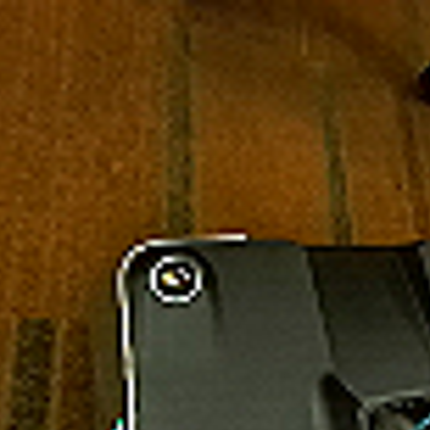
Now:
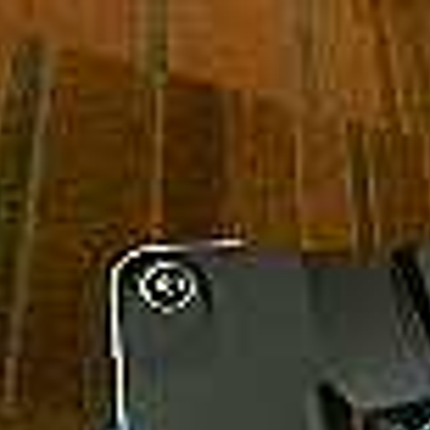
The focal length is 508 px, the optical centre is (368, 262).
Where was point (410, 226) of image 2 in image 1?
hidden
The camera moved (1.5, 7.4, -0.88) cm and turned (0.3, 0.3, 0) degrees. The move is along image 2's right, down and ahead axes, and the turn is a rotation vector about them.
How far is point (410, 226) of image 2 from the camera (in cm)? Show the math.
In image 1: hidden, so can't triangulate
Estimated depth ≈ 116.1 cm
